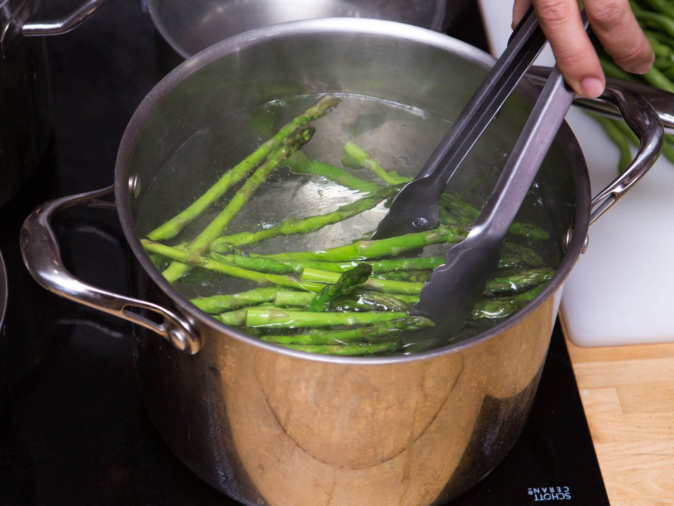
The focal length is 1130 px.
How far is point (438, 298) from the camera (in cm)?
58.7
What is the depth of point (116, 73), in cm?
81.6
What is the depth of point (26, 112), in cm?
71.1
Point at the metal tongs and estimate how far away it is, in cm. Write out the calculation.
Pixel: (505, 195)
Edges: (427, 316), (534, 14)
Size in pixels = sqrt((534 - 427)**2 + (316 - 14)**2) = 320 px
Real size ~ 16.8 cm
Depth = focal length * real size / size in pixels = 1130 * 16.8 / 320 = 59.3 cm
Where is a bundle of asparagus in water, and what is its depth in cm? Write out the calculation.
Pixel: (337, 275)
Edges: (148, 234), (546, 281)
Size in pixels = sqrt((546 - 148)**2 + (281 - 234)**2) = 401 px
Real size ~ 21.9 cm
Depth = focal length * real size / size in pixels = 1130 * 21.9 / 401 = 61.7 cm
